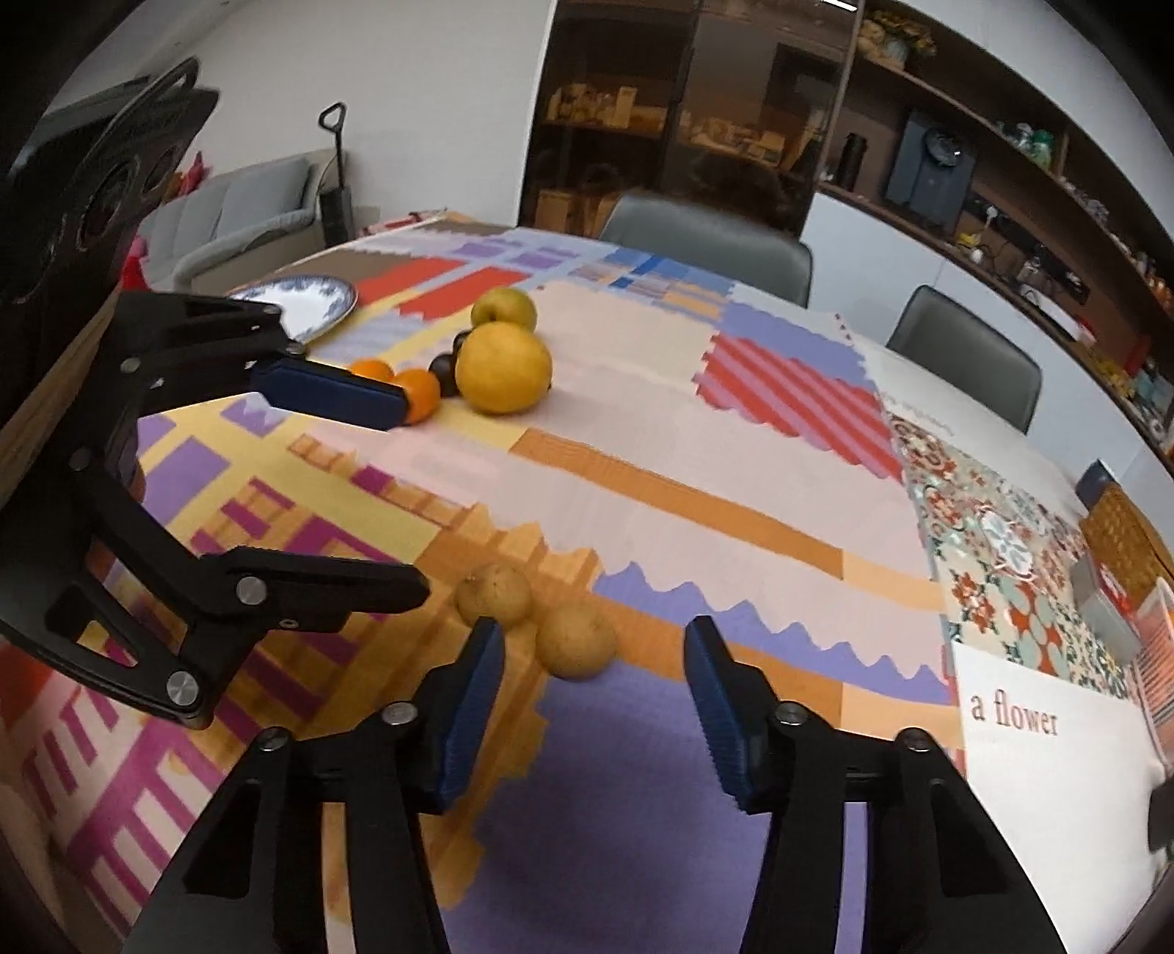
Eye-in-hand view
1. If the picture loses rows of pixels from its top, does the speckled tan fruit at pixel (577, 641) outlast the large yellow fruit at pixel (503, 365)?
yes
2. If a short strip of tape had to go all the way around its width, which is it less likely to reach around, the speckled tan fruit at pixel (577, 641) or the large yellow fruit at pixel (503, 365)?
the large yellow fruit
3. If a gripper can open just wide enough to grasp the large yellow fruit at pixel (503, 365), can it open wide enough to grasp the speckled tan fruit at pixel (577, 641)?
yes
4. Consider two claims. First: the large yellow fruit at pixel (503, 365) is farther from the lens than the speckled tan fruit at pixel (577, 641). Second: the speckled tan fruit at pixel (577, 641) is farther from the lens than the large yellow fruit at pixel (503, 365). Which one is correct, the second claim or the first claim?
the first claim
